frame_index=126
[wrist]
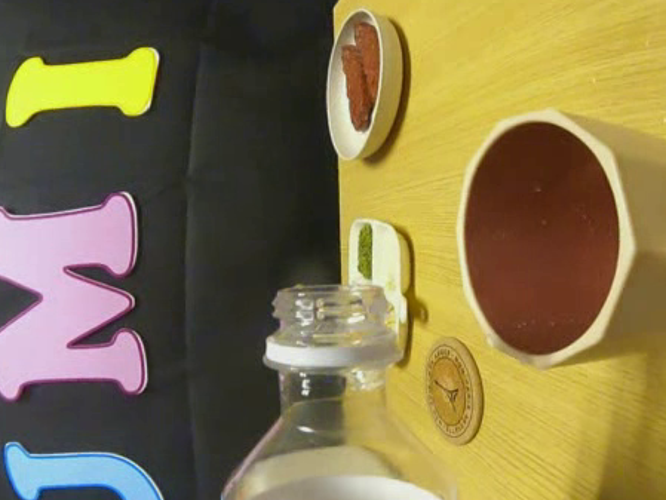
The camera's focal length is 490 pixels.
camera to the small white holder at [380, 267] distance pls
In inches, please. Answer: 20.9
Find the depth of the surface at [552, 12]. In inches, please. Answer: 11.1
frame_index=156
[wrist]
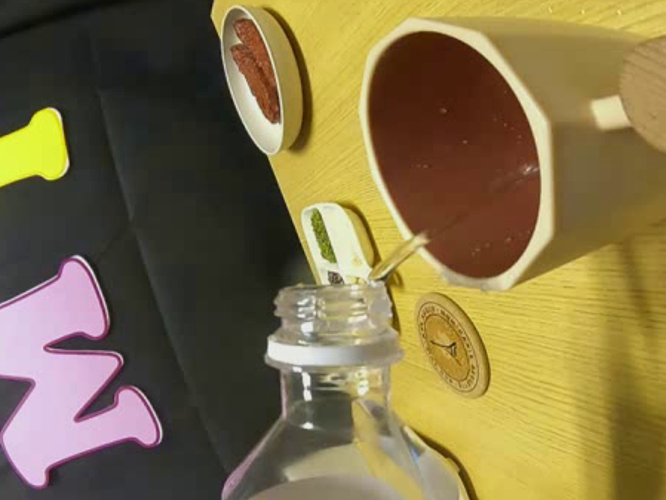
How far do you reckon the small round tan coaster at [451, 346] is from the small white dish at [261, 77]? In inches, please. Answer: 16.9
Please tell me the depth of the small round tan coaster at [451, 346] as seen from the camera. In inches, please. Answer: 15.7
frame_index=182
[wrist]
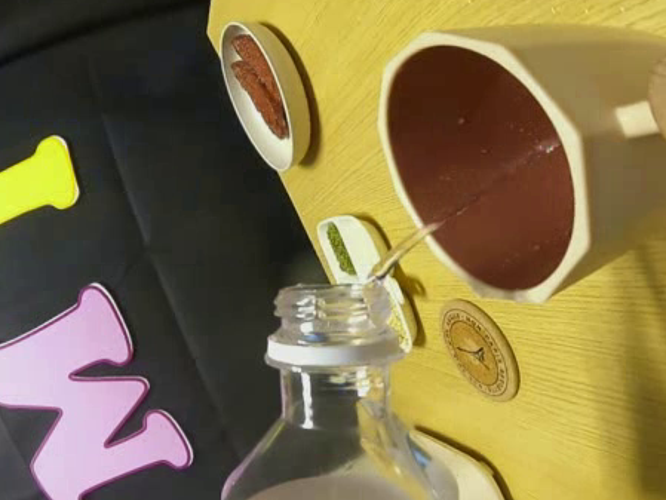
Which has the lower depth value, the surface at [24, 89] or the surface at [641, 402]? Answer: surface at [641, 402]
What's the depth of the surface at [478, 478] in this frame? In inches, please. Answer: 15.9
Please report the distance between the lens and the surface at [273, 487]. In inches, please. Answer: 4.0
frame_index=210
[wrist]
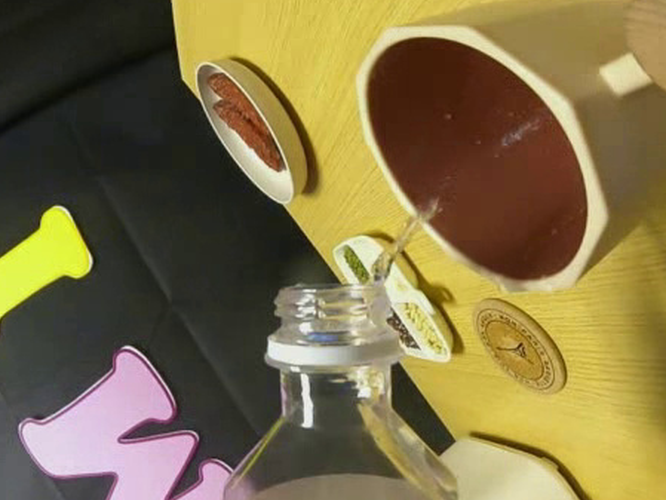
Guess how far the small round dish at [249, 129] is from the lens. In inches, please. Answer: 23.9
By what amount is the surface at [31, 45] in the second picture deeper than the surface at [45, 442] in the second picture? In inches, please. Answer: 5.9
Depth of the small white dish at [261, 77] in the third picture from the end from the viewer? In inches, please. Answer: 22.5
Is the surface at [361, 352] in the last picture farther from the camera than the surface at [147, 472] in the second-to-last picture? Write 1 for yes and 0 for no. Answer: 0
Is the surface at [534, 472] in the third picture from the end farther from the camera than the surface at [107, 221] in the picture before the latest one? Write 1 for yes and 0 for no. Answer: 0
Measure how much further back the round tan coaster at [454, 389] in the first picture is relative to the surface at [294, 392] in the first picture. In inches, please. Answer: 10.9
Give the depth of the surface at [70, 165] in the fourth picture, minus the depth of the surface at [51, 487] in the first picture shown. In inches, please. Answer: 8.2
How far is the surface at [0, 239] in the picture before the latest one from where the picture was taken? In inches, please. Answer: 28.3
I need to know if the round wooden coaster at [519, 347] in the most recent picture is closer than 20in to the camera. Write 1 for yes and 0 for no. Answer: 1
